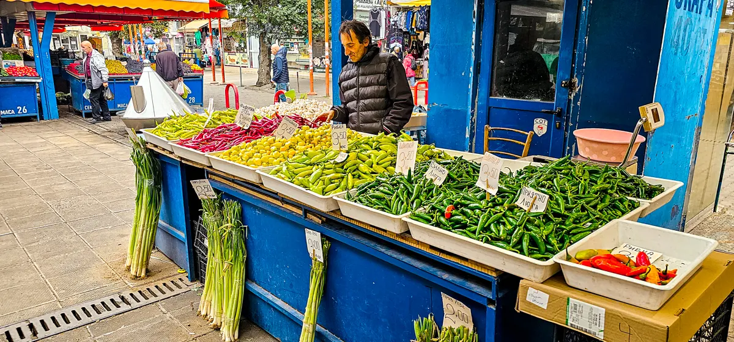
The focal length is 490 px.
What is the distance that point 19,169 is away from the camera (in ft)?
27.6

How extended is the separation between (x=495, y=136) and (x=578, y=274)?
425 centimetres

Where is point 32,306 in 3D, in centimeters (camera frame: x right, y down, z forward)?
(-279, 114, 408)

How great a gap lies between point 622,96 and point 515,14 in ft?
4.97

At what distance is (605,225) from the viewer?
220 cm

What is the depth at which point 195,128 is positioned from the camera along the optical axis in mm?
4621

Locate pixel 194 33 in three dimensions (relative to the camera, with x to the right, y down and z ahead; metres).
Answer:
(-17.00, -13.51, 48.09)

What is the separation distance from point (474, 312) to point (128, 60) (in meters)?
14.9

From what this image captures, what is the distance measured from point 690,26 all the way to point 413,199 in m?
3.65

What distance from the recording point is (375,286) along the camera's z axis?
2674 mm

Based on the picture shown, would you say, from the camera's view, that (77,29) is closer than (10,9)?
No

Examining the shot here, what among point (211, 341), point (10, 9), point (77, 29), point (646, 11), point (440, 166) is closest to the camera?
point (440, 166)

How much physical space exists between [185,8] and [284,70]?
3.33 meters

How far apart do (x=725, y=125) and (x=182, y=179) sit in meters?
6.19

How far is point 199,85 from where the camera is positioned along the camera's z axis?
1457 centimetres

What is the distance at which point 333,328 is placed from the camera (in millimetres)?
3064

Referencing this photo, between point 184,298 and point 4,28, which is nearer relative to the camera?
point 184,298

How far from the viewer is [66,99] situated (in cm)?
1712

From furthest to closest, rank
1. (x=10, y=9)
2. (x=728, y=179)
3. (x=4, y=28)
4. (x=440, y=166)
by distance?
(x=4, y=28)
(x=10, y=9)
(x=728, y=179)
(x=440, y=166)

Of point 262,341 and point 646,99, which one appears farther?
point 646,99

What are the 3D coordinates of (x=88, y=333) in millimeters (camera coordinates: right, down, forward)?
(-2116, 1241, 3721)

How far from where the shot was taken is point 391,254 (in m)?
2.46

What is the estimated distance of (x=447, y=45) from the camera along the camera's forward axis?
19.7ft
